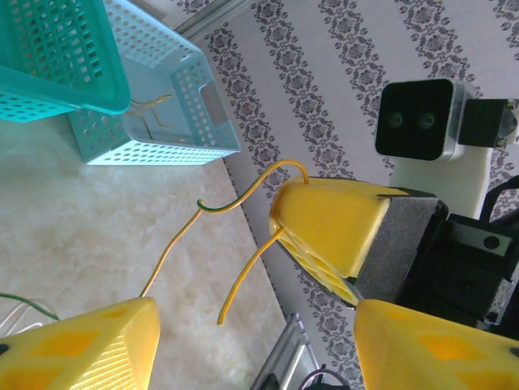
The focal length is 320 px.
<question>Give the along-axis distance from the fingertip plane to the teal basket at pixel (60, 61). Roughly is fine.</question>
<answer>27 centimetres</answer>
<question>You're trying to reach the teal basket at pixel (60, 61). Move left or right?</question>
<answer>left</answer>
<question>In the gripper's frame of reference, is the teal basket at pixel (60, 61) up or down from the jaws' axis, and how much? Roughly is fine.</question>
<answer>6 centimetres up</answer>
